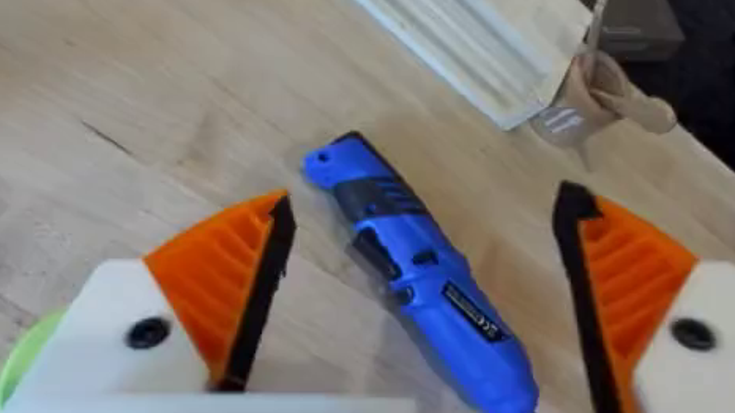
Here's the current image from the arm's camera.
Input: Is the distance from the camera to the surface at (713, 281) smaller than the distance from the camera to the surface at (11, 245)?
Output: Yep.
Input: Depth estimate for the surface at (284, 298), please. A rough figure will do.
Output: Roughly 14 inches.
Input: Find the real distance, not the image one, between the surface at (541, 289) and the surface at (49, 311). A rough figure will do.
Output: Roughly 12 inches.
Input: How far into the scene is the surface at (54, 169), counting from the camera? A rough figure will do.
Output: Roughly 12 inches.
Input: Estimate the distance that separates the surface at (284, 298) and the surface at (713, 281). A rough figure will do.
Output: Roughly 10 inches.
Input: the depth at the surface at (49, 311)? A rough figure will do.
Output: Roughly 12 inches.
